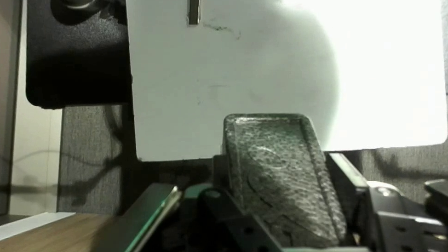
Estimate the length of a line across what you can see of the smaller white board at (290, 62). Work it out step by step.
Physical size ≈ 30.4 cm
Opposite edges: (131, 69), (442, 57)
Size in pixels = sqrt((442 - 131)^2 + (69 - 57)^2) = 311 px
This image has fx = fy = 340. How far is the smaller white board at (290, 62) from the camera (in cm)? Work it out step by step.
Distance = focal length * physical size / size in pixels = 340 * 30.4 / 311 = 33.2 cm
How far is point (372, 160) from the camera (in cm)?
126.0
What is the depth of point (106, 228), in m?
1.215
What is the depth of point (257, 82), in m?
0.339
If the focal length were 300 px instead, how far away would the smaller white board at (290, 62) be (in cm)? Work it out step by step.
Distance = focal length * physical size / size in pixels = 300 * 30.4 / 311 = 29.3 cm
